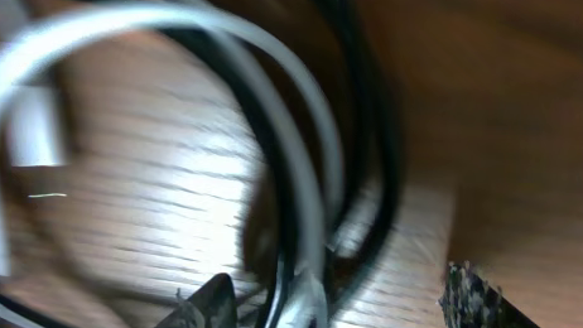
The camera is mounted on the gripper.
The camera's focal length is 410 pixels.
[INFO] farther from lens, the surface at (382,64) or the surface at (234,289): The surface at (234,289)
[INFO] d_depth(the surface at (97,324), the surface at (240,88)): 0.031 m
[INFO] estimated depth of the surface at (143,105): 0.094 m
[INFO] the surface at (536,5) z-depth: 0.075 m
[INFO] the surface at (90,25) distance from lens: 0.088 m
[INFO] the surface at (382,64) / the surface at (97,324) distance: 0.105 m
